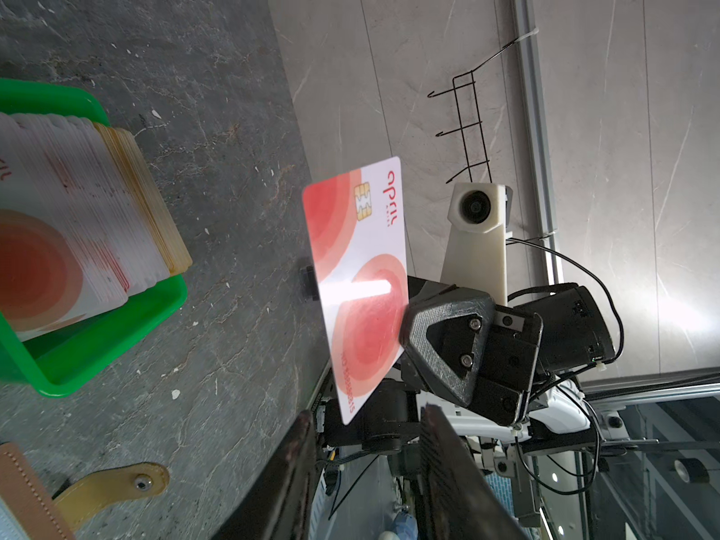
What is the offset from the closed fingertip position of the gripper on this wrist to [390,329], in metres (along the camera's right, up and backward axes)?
(0.011, 0.022, -0.037)

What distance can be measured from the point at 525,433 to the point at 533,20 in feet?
2.20

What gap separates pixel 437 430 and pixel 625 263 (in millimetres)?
783

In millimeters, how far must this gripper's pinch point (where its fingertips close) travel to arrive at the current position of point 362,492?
621

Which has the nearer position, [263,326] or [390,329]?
[390,329]

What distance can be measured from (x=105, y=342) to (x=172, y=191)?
0.15 meters

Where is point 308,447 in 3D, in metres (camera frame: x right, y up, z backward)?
(-0.014, -0.044, -0.083)

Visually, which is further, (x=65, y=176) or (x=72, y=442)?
(x=72, y=442)

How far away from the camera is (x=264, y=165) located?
454 mm

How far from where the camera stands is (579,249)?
642 millimetres

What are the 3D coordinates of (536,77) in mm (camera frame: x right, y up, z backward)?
(341, 348, -554)

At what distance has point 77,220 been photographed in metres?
0.15

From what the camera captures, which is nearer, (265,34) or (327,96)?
(265,34)

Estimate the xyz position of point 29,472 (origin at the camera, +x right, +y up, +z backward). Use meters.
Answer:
(-0.161, -0.092, -0.158)

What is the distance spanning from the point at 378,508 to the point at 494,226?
27.79 inches

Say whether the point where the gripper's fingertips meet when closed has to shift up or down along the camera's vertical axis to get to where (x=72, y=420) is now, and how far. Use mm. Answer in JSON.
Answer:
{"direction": "down", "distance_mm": 33}

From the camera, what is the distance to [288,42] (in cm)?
64.1

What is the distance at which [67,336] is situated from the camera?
17.8 cm

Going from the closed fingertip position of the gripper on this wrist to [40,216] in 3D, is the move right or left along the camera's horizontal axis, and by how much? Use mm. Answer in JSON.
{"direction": "left", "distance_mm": 144}

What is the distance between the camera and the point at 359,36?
24.19 inches

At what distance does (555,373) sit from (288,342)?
324mm

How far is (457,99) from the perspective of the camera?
60.9 cm

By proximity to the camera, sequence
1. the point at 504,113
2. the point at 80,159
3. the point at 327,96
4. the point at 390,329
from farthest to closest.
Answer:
the point at 327,96 → the point at 504,113 → the point at 80,159 → the point at 390,329

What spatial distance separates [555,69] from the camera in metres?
0.56

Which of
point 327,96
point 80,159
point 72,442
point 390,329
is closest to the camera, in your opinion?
point 390,329

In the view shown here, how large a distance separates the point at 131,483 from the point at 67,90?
203 mm

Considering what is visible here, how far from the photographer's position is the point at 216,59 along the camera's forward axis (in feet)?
1.23
